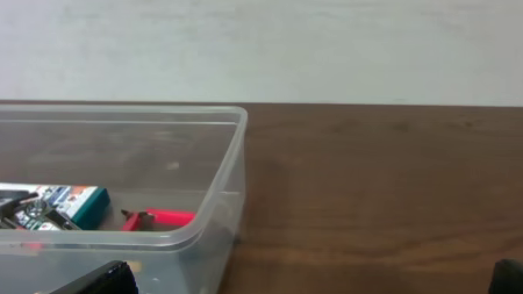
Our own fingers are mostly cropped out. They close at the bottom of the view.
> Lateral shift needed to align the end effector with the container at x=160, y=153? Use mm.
left 159 millimetres
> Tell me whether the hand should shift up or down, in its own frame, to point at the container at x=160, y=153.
down
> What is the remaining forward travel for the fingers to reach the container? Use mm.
approx. 298 millimetres
